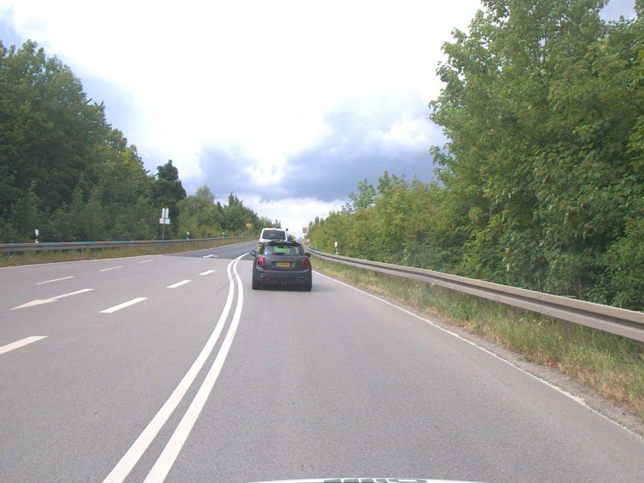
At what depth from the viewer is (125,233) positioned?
4134cm

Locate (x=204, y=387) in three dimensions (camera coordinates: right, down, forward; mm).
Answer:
(-1183, 1401, 6591)

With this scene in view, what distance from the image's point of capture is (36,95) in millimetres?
40481

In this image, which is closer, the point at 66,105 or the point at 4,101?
the point at 4,101

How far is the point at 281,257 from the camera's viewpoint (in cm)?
1818

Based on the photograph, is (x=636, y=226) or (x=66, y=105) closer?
(x=636, y=226)

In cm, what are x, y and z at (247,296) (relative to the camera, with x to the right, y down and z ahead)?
(-190, 133, 1668)

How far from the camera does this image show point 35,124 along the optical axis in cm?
3909

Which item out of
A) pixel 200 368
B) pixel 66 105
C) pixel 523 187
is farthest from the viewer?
pixel 66 105

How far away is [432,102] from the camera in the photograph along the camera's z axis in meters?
19.4

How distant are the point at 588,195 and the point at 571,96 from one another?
1.79 meters

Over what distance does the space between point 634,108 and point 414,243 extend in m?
13.0

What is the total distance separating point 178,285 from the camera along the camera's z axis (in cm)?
1966

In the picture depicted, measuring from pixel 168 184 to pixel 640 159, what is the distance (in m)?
47.7

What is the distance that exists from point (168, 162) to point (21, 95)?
1661 centimetres

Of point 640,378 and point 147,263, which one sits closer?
point 640,378

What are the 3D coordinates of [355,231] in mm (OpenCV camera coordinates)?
(1745, -511, 34130)

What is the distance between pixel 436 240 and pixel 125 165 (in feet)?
155

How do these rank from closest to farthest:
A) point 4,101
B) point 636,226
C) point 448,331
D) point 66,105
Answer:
point 636,226 → point 448,331 → point 4,101 → point 66,105

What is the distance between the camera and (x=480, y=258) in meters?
18.1

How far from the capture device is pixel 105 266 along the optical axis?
92.9 feet

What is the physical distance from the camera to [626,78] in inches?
439

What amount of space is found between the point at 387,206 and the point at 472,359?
18.3 metres
